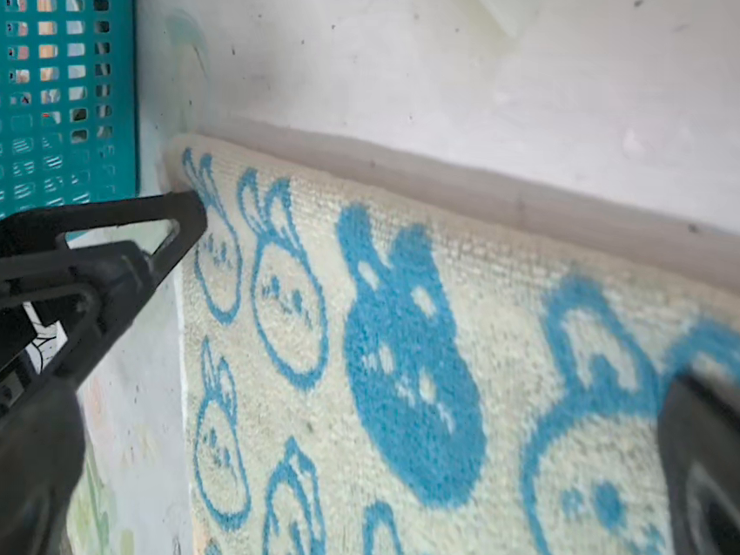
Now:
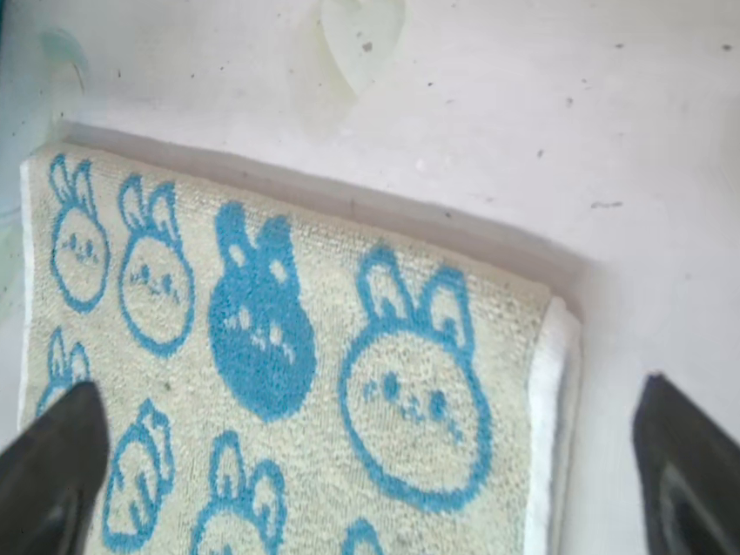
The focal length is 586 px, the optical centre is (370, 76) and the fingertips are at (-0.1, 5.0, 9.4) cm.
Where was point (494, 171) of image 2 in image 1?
out of view
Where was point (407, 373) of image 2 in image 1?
[639, 487]
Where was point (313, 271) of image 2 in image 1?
[474, 307]
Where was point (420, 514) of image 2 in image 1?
out of view
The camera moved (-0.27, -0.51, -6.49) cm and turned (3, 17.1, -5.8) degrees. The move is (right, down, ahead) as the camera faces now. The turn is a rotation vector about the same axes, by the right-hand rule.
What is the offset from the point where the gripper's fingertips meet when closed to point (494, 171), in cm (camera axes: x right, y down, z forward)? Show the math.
In image 1: out of view, so can't triangulate
Depth: about 16.0 cm
Right of the camera: about 3.4 cm
Down from the camera: about 2.4 cm
From the fingertips = (right, down, depth) - fingertips = (3.4, 2.4, 16.0) - (-0.1, 5.0, 9.4) = (3.5, -2.6, 6.6) cm
Between the fingers? no
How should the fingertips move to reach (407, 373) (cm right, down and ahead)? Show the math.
In image 1: (639, 487)
Lens distortion: small
With the camera's turn undone = (639, 487) rotated by (-3, -17.1, 5.8) degrees = (413, 516)
Parallax in y = 516 - 373 = 143 px
Pixels from centre = 516 - 76 = 440 px
Depth = (focal length * move down - pixels from centre * move ahead) / parallax = (586 * (-0.51) - 440 * (-6.49)) / 143 = (-298.86 - (-2855.6)) / 143 = 2556.74 / 143 = 17.9 cm
Right of the camera: about 1.1 cm
Down from the camera: about 8.4 cm
From the fingertips = (right, down, depth) - fingertips = (1.1, 8.4, 17.9) - (-0.1, 5.0, 9.4) = (1.2, 3.4, 8.5) cm
Between the fingers? no
